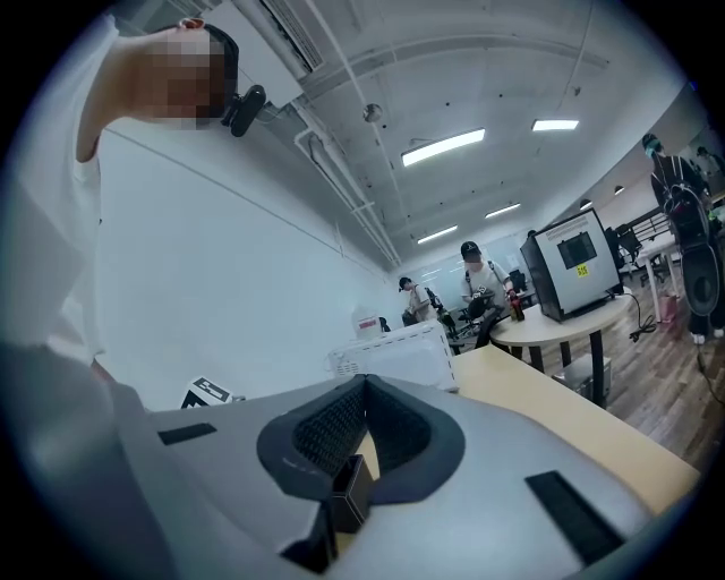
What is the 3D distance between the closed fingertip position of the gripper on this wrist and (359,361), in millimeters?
554

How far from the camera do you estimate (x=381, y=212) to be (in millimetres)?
4402

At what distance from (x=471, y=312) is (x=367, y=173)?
124.13 inches

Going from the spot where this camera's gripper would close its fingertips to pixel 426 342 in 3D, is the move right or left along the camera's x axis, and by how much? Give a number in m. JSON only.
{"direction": "right", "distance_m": 0.213}

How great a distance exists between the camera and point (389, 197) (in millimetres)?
3859

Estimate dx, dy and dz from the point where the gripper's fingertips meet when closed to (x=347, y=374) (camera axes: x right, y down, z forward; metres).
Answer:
(-0.063, 0.276, 0.527)

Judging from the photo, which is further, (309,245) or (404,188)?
(404,188)

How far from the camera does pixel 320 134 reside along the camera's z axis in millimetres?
1340

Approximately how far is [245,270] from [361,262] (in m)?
2.522

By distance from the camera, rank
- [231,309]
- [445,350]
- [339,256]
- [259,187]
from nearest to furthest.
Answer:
[445,350] → [231,309] → [259,187] → [339,256]

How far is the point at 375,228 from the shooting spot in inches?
135.47

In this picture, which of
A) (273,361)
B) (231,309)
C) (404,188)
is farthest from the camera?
(404,188)

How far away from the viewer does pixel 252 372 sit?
721 millimetres

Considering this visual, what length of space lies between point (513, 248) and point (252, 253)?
690.7 centimetres

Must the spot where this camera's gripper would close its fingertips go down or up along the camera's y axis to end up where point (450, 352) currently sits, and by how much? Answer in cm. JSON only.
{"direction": "down", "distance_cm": 15.4}

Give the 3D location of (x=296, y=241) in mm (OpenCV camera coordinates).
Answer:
(-638, -457, 1496)

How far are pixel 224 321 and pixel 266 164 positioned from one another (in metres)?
1.637

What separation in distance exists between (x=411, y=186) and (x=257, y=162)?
11.384ft

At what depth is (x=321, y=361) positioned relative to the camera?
4.125ft

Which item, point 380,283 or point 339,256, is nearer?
point 339,256

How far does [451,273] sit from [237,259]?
5.627 m

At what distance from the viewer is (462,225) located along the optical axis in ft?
16.849

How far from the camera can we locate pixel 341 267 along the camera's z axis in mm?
2308

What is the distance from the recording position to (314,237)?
1858mm

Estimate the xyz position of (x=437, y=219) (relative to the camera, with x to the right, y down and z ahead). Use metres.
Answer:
(2.461, -2.427, 5.277)

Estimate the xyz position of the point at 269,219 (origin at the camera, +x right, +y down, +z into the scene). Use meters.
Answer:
(-0.772, -0.579, 1.215)

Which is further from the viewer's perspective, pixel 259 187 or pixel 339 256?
pixel 339 256
